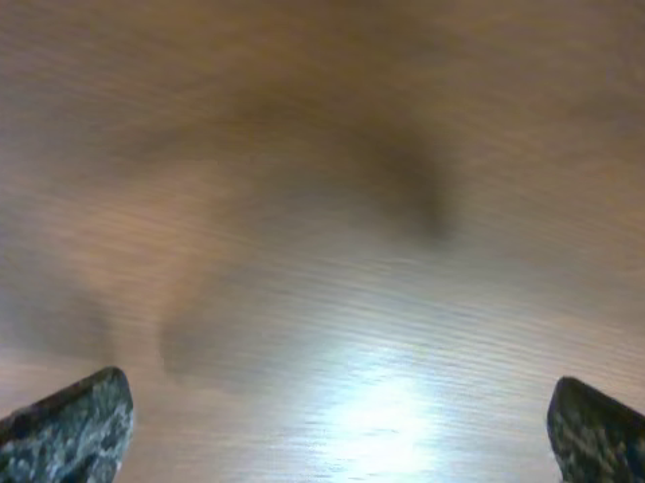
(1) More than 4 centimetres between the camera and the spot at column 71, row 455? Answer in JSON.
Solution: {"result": true}
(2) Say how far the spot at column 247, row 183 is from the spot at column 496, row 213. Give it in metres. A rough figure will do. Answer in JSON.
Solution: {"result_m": 0.07}
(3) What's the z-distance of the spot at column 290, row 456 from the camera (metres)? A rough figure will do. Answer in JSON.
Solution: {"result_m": 0.13}
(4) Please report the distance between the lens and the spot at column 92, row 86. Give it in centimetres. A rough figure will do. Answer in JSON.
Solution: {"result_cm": 9}
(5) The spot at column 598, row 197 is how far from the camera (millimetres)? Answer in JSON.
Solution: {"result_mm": 121}
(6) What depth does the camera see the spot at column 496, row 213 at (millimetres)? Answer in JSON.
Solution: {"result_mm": 115}
